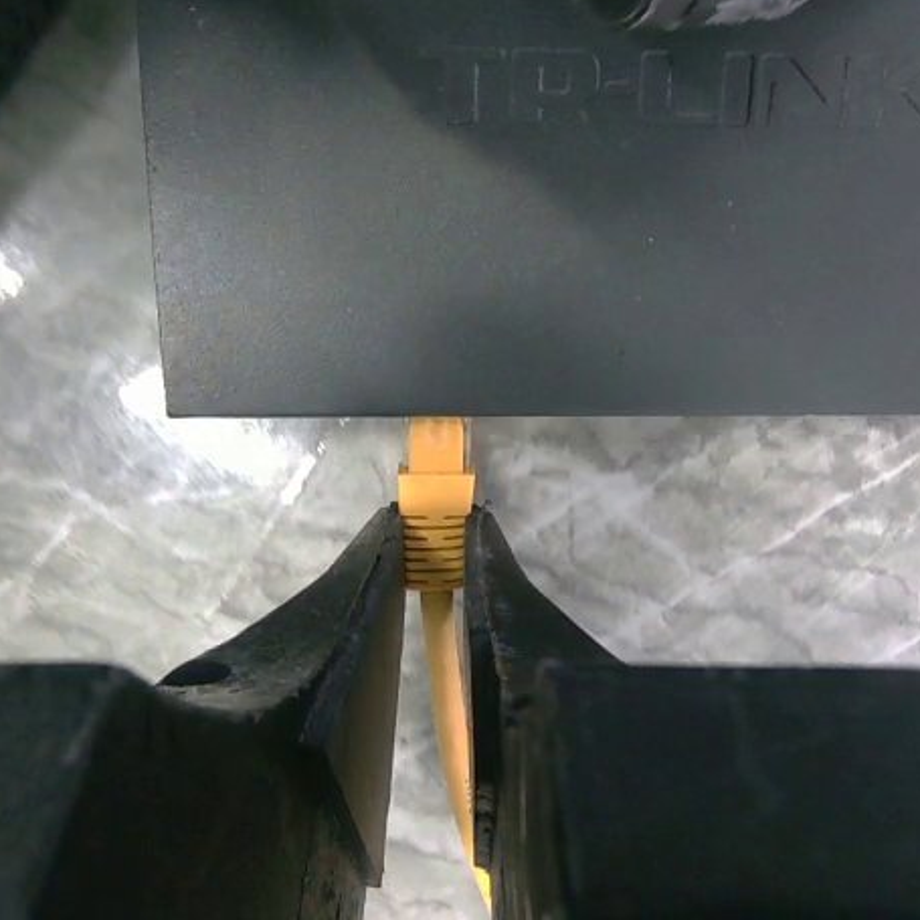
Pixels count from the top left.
Measured at the fingertips, my distance to the yellow plug at x=435, y=480 is 15mm.
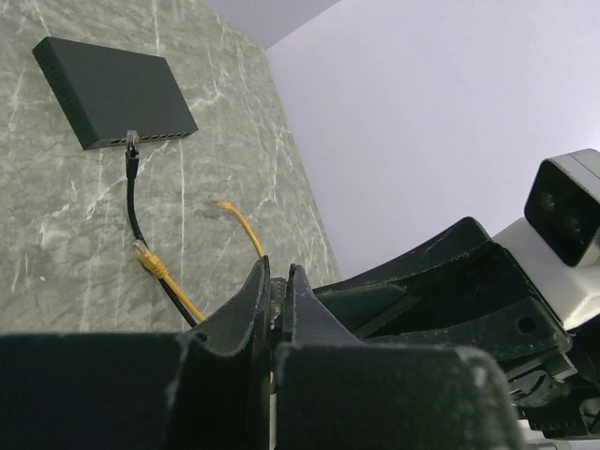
Measured at the fingertips, my distance to the dark box at x=111, y=91 is 324mm.
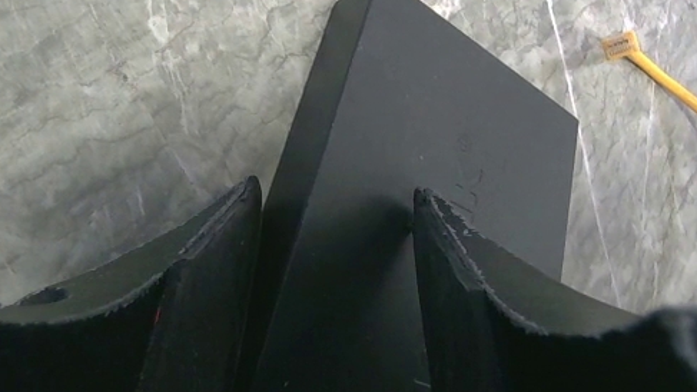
Measured at the fingertips, my distance to the yellow plug at x=621, y=45 is 204mm.
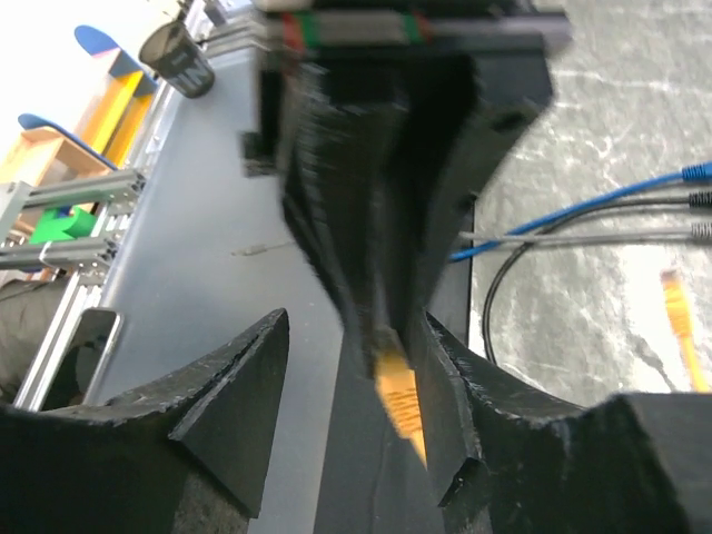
Measured at the fingertips, my distance to the yellow plug at x=675, y=303 is 305mm.
